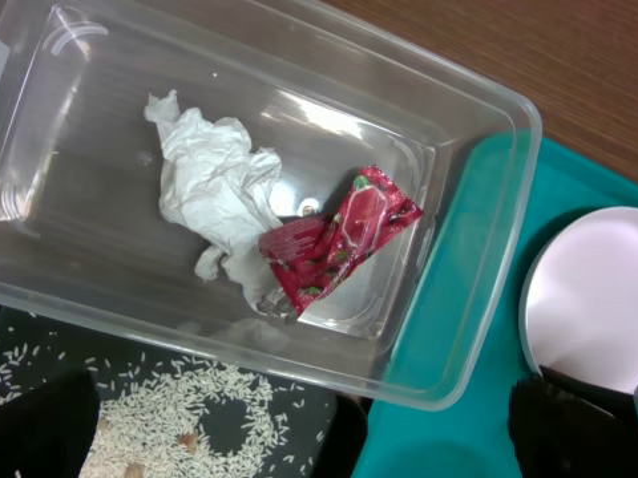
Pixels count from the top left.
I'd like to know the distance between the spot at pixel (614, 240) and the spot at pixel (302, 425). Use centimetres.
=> ~31.0 centimetres
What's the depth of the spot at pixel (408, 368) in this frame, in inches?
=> ~11.8 inches
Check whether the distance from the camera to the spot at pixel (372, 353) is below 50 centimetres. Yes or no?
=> yes
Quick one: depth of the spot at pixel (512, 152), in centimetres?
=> ~25.9 centimetres
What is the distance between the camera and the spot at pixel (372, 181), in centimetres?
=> ~31.6 centimetres
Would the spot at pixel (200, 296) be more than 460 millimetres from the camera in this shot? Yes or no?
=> no
